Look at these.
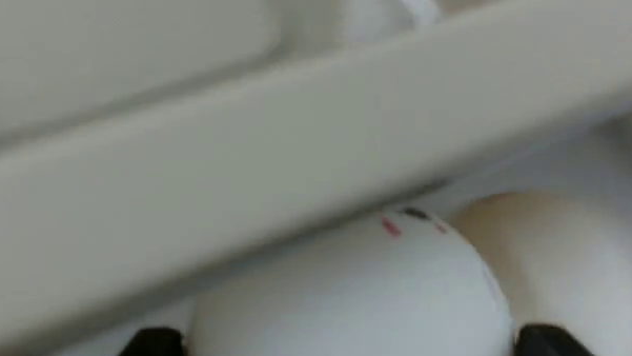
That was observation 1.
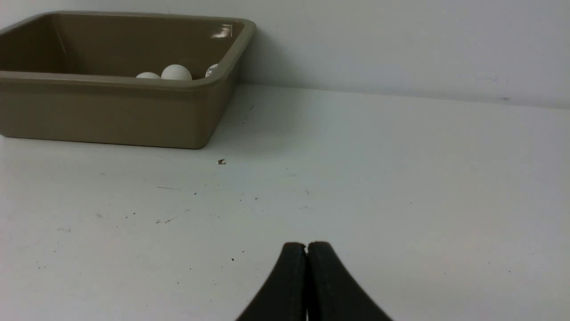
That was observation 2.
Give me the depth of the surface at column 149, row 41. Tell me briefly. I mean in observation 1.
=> Looks like 18.3 centimetres.
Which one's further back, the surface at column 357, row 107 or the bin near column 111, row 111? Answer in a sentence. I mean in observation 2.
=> I'd go with the surface at column 357, row 107.
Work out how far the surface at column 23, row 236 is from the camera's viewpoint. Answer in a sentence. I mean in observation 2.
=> I'd say 34.0 centimetres.
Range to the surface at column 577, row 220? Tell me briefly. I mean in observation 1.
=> Looks like 19.4 centimetres.
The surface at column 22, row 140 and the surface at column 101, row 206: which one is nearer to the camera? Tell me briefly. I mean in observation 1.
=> The surface at column 101, row 206, it seems.
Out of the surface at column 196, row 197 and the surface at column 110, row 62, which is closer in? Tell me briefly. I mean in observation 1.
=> Closer: the surface at column 196, row 197
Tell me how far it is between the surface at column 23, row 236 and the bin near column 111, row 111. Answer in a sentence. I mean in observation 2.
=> They're about 14.3 centimetres apart.
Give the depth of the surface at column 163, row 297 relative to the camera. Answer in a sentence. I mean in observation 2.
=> The surface at column 163, row 297 sits about 29.2 centimetres away.
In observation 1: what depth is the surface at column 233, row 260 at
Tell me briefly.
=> Close to 6.6 centimetres.
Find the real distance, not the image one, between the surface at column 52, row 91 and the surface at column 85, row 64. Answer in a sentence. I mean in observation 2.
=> That's roughly 21.3 centimetres.
